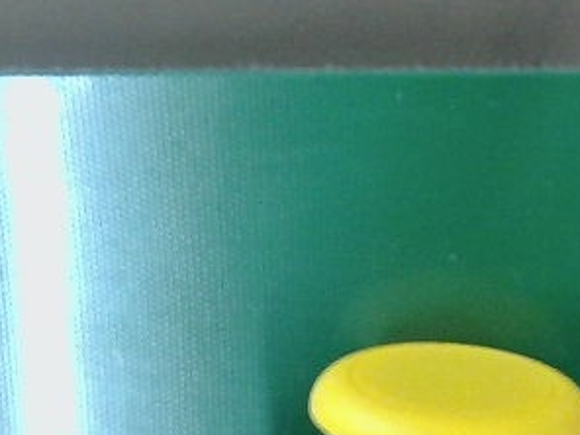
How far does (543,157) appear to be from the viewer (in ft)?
0.455

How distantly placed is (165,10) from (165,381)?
3.92 inches

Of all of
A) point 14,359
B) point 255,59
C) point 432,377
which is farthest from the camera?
point 255,59

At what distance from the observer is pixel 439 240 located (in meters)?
0.143

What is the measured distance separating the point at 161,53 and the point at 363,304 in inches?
3.91

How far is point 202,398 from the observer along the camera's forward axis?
0.153 metres

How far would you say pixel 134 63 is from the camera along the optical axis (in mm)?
221

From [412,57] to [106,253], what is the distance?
91mm

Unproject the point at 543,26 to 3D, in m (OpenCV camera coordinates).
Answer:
(0.057, -0.043, 0.204)

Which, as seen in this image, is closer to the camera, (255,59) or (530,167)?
(530,167)

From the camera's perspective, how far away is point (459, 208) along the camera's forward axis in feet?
0.465

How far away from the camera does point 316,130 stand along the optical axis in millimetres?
144

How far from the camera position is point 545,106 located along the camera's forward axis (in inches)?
5.42

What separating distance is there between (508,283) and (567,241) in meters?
0.011

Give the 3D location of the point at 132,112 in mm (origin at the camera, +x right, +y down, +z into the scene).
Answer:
(-25, -16, 150)

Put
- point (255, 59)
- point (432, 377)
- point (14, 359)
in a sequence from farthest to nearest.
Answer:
point (255, 59) > point (14, 359) > point (432, 377)

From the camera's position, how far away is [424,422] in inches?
4.91

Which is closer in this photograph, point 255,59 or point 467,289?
point 467,289

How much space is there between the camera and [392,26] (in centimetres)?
21.0

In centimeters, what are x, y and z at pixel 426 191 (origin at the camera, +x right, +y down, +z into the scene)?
(2.1, -0.4, 14.2)

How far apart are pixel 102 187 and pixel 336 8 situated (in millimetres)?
84

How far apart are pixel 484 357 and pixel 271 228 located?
4.0cm

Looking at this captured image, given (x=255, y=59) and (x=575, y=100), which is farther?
(x=255, y=59)
